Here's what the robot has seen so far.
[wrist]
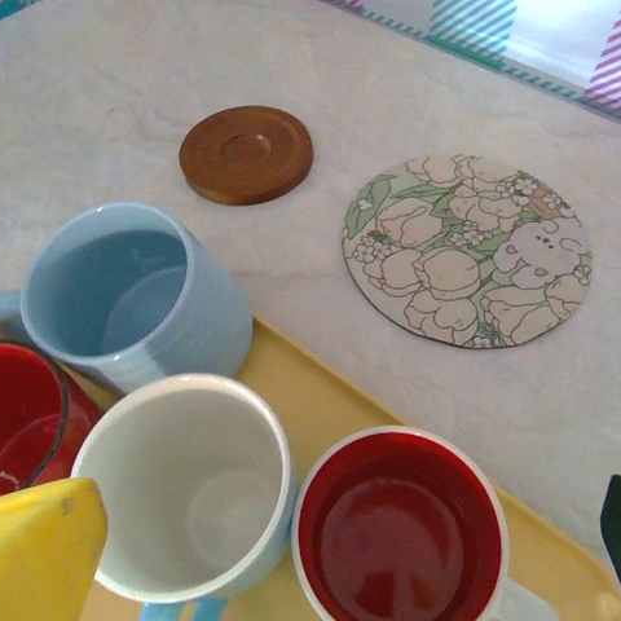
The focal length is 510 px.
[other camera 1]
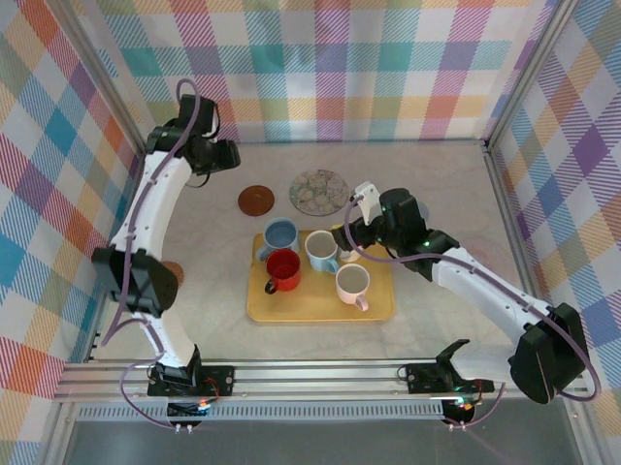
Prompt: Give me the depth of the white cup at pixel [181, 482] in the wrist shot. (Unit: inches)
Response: 10.3

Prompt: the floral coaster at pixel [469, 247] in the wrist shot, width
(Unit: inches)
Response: 7.2

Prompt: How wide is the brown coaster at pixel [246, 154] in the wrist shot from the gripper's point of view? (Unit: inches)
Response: 4.4

